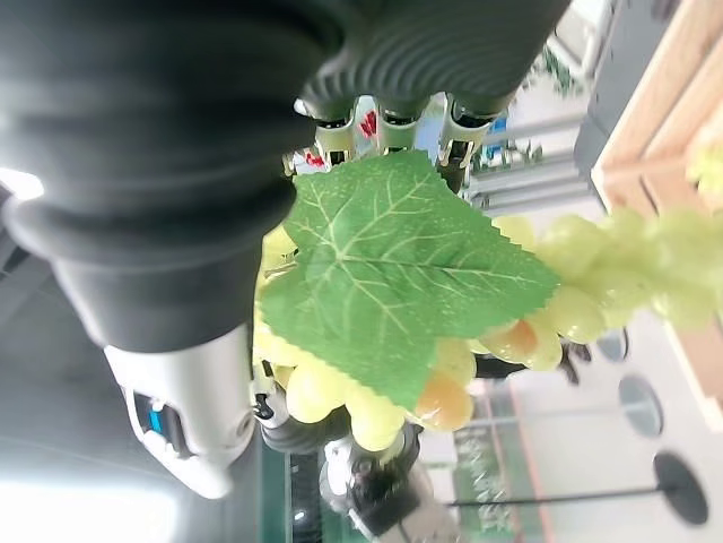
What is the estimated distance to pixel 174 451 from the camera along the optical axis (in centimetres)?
8.9

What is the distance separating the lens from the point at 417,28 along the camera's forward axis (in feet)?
0.215

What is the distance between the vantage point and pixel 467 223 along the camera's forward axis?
0.368ft

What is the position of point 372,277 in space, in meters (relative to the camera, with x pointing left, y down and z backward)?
(-0.009, -0.004, -0.109)

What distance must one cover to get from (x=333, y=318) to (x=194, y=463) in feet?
0.175

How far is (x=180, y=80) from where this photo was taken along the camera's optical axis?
44 millimetres

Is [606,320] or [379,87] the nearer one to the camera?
[379,87]

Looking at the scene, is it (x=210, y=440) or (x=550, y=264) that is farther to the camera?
(x=550, y=264)

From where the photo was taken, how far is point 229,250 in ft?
0.202

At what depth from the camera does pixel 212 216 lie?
0.057m

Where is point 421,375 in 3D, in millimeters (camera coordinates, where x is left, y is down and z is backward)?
(-23, 25, -105)

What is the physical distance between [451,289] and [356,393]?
1.99 inches

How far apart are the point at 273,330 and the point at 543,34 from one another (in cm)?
9.8

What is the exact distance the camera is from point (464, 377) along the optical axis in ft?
0.447

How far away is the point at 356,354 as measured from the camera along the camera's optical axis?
0.107 m

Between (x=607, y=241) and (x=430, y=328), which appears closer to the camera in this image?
(x=430, y=328)

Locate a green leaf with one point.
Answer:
[395,272]

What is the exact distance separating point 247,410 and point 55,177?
0.069m
